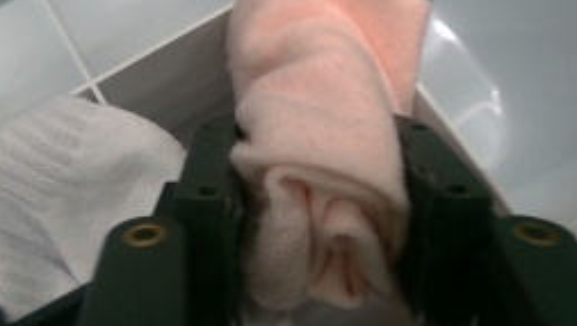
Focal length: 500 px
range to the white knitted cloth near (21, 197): 9.0 centimeters
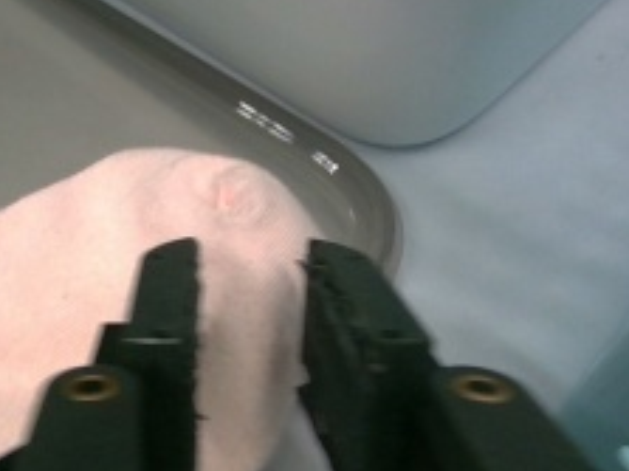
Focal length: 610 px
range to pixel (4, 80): 19.0 centimeters
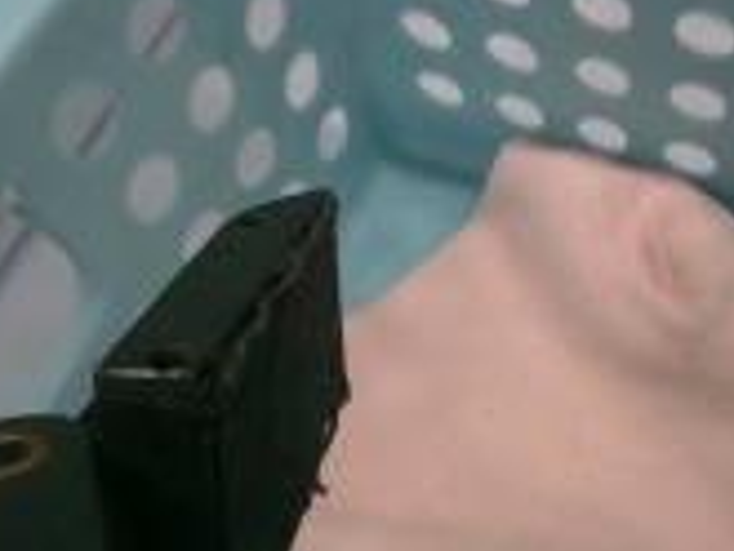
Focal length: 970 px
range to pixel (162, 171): 13.4 centimeters
